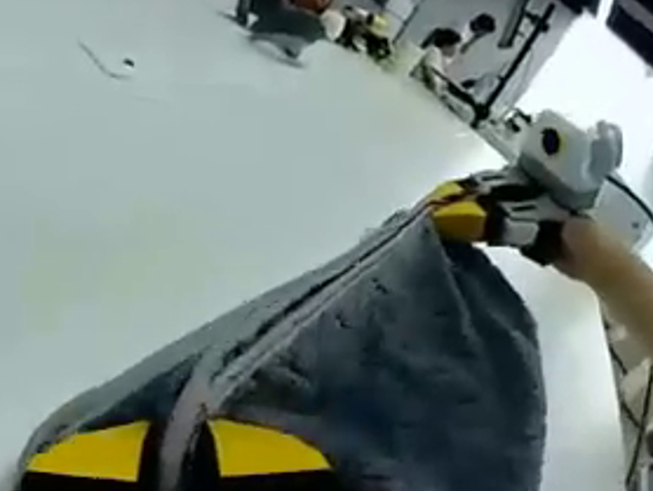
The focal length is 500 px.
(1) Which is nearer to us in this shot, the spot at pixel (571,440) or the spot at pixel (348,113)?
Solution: the spot at pixel (571,440)
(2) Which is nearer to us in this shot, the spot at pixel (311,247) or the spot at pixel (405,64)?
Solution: the spot at pixel (311,247)
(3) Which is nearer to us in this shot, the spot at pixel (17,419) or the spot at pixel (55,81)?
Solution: the spot at pixel (17,419)
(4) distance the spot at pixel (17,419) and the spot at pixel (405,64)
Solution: 1539 mm
